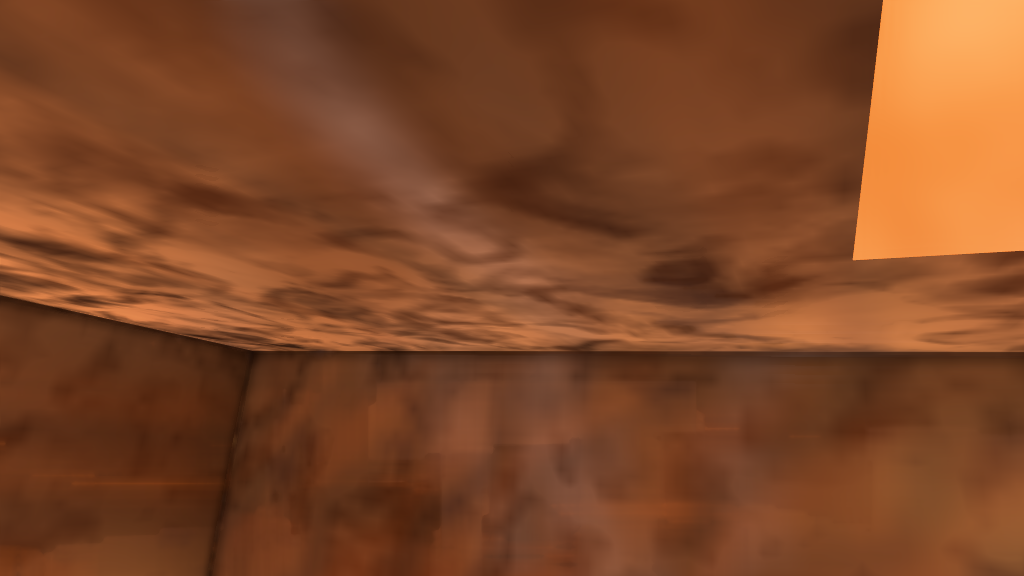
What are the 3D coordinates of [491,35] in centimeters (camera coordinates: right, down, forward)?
(-0.2, -2.6, 6.3)

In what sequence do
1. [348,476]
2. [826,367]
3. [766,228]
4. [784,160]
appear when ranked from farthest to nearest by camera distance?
[348,476]
[826,367]
[766,228]
[784,160]

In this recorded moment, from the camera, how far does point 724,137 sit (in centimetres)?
7.9

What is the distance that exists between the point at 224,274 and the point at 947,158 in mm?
165

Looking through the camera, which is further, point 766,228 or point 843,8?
point 766,228

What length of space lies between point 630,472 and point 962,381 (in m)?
0.110

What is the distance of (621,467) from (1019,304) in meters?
0.133

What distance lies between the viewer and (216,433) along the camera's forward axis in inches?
12.21

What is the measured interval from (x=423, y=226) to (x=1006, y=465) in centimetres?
18.4

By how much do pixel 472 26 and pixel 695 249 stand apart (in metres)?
0.073

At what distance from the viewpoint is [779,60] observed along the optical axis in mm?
63

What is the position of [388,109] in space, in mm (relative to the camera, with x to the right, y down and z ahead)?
(-16, -23, 79)

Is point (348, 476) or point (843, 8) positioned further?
point (348, 476)

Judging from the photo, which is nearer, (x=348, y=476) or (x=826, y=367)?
(x=826, y=367)

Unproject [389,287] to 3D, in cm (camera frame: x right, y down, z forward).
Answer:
(-3.4, 0.0, 17.0)

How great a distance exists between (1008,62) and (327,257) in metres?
0.127

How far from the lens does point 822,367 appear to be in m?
0.207

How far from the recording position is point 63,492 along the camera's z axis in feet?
0.810

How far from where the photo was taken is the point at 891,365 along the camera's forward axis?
0.652 ft

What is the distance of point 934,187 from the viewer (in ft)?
0.285

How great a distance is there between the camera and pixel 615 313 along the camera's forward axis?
0.178m

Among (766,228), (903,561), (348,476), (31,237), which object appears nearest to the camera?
(766,228)

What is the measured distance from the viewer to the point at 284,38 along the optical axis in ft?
0.217
